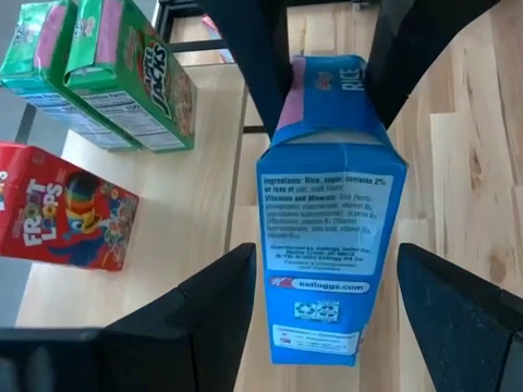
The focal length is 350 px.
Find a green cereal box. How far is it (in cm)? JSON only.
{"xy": [126, 75], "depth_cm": 24.8}
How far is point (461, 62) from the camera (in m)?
0.483
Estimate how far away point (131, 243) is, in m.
0.327
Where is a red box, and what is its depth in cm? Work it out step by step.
Pixel: (41, 212)
Edges: (38, 260), (51, 155)
Size in pixels = sqrt((51 - 38)^2 + (260 - 155)^2) = 106 px
True size: about 7.2 cm
Depth = focal length * true size / size in pixels = 350 * 7.2 / 106 = 23.8 cm
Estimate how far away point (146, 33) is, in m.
0.278
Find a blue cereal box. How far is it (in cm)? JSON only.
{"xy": [330, 167], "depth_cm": 9.6}
